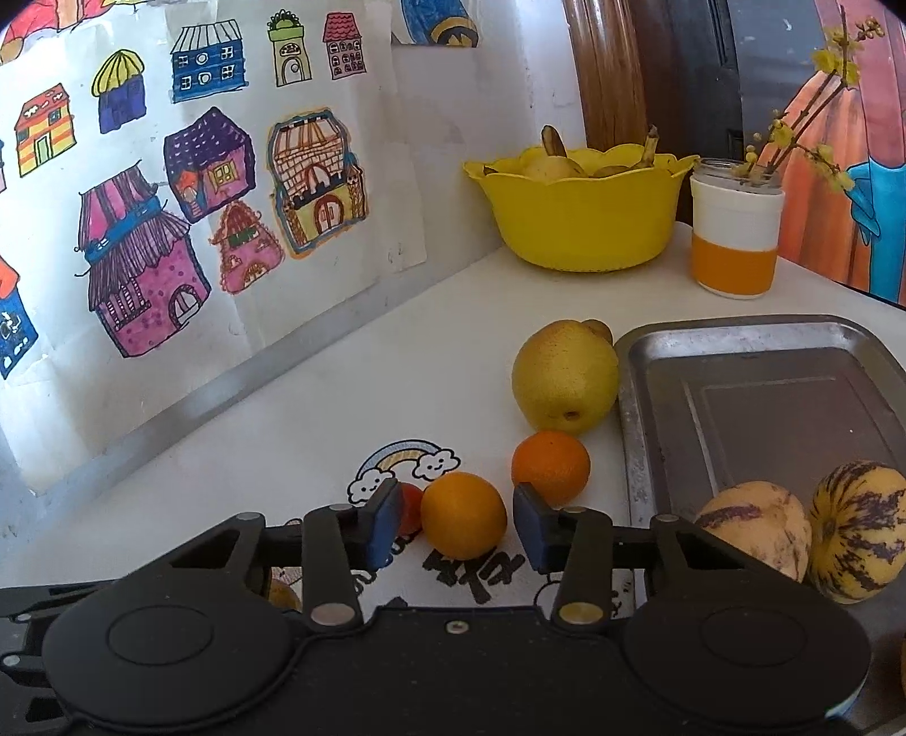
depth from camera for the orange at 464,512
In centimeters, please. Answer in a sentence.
In this image, the depth of the orange at 464,512 is roughly 14.7 centimeters.
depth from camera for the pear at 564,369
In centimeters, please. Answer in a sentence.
In this image, the depth of the pear at 564,369 is roughly 17.7 centimeters.
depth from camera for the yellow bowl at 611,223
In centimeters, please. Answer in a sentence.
In this image, the depth of the yellow bowl at 611,223 is roughly 29.1 centimeters.
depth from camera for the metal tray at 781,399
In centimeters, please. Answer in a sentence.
In this image, the depth of the metal tray at 781,399 is roughly 18.7 centimeters.
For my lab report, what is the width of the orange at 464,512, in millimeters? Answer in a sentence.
The physical width of the orange at 464,512 comes out to 32 millimeters.
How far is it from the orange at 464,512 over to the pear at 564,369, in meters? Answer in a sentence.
Taking depth into account, the orange at 464,512 and the pear at 564,369 are 0.075 meters apart.
